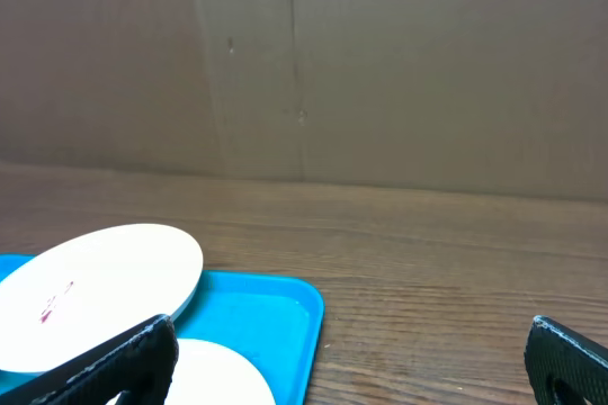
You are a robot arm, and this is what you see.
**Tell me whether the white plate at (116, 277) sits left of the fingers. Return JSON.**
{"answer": true}

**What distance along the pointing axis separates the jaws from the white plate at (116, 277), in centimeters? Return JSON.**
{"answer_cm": 23.9}

